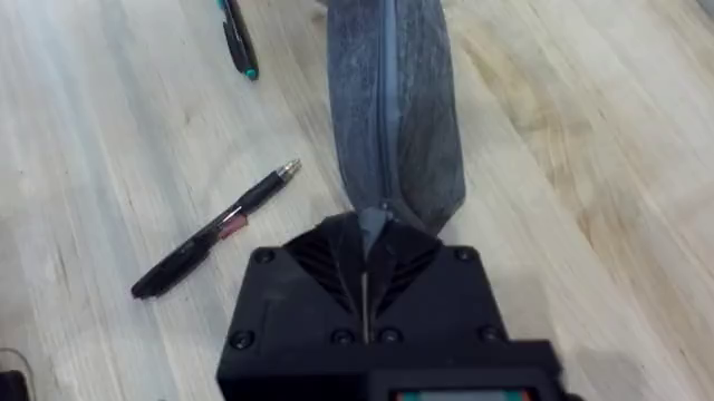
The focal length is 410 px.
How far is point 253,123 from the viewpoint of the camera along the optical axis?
0.308 meters

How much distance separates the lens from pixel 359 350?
0.336 feet

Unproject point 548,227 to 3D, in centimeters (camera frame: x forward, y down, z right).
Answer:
(26.6, 2.2, 12.2)

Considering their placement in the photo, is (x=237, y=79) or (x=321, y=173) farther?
(x=237, y=79)

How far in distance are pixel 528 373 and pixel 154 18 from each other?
1.241ft

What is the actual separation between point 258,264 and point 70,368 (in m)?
0.230

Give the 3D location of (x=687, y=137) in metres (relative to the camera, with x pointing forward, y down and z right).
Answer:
(0.271, -0.038, 0.217)

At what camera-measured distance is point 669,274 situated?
0.825 feet

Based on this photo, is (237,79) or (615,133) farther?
(237,79)

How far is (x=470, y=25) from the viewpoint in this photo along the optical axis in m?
0.309

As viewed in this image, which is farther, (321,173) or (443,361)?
(321,173)

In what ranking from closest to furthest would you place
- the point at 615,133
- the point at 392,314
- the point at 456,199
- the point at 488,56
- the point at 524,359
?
the point at 524,359 → the point at 392,314 → the point at 456,199 → the point at 615,133 → the point at 488,56

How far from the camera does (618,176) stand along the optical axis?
0.885 feet

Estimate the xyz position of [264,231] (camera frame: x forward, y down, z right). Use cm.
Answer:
(28.6, 2.6, -6.8)

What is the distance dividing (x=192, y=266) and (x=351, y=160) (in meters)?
0.141

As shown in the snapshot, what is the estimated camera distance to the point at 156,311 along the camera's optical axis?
0.280 m

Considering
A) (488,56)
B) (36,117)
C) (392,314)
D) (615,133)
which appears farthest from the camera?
(36,117)

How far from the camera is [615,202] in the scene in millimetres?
266

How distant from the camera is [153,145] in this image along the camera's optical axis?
0.313 m

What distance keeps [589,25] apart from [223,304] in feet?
1.079

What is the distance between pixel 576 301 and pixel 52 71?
0.435 m

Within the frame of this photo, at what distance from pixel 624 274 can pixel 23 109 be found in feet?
1.519

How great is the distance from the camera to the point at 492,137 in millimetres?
285
